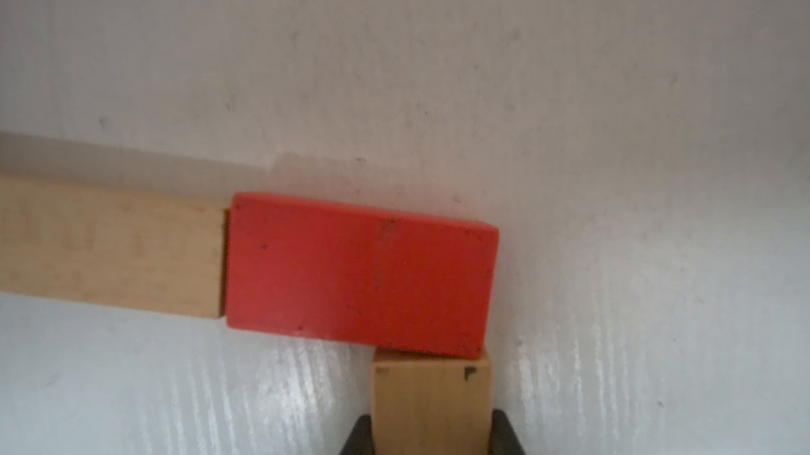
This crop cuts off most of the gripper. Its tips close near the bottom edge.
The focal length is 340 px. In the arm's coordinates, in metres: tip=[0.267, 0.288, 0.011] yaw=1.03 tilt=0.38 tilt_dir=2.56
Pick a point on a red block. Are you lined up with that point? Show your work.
Red block: pixel (337, 272)
Spot straight below the gripper: (420, 437)
Offset right in the picture ≈ -0.020 m
Offset up in the picture ≈ 0.045 m
Picture right, in the arm's axes = (cos(yaw), sin(yaw)) = (cos(1.03), sin(1.03)) = (0.515, 0.857)
Picture up, in the arm's axes = (-sin(yaw), cos(yaw)) = (-0.857, 0.515)
Move = offset right * picture right + offset up * picture up = -0.020 * (0.515, 0.857) + 0.045 * (-0.857, 0.515) = (-0.049, 0.006) m
New position = tip + move = (0.267, 0.288) + (-0.049, 0.006) = (0.218, 0.294) m
Distance to move = sqrt((-0.049)^2 + 0.006^2) = 0.049 m
Lined up (within 0.02 m)? 0.049 >= 0.02, so no
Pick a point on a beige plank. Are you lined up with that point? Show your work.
Beige plank: pixel (20, 234)
Spot straight below the gripper: (420, 437)
Offset right in the picture ≈ -0.092 m
Offset up in the picture ≈ 0.053 m
Picture right, in the arm's axes = (cos(yaw), sin(yaw)) = (cos(1.03), sin(1.03)) = (0.515, 0.857)
Picture up, in the arm's axes = (-sin(yaw), cos(yaw)) = (-0.857, 0.515)
Move = offset right * picture right + offset up * picture up = -0.092 * (0.515, 0.857) + 0.053 * (-0.857, 0.515) = (-0.093, -0.052) m
New position = tip + move = (0.267, 0.288) + (-0.093, -0.052) = (0.174, 0.236) m
Distance to move = sqrt((-0.093)^2 + (-0.052)^2) = 0.107 m
Lined up (within 0.02 m)? 0.107 >= 0.02, so no
